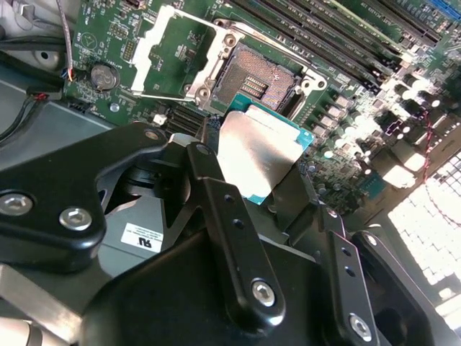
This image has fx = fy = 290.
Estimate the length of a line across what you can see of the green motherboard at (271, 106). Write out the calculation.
Actual size ≈ 31.6 cm
Edges: (79, 106), (452, 106)
Size in pixels = 452 − 79 = 373 px
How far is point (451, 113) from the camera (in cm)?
23.4
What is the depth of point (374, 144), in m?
0.263
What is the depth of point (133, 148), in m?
0.094
